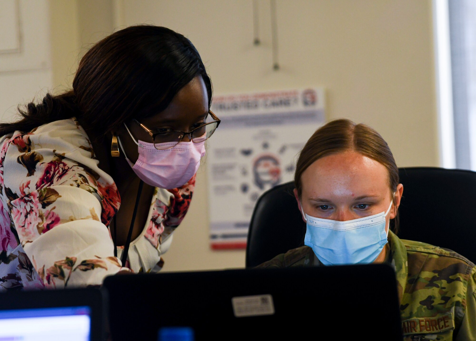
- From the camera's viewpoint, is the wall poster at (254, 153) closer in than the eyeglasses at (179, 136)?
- nope
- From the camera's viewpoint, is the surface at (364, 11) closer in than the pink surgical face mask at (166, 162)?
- nope
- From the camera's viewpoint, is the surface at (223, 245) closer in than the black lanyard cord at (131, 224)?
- nope
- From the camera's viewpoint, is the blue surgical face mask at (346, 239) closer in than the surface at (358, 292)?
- nope
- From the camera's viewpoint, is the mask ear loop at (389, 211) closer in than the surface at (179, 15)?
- yep
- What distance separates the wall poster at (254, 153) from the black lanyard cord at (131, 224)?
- 0.792 meters
